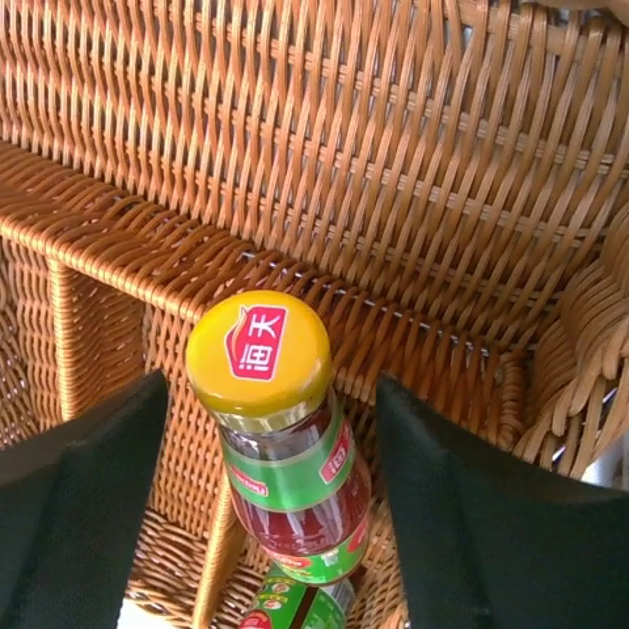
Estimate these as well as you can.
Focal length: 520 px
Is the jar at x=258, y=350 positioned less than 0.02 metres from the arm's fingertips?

no

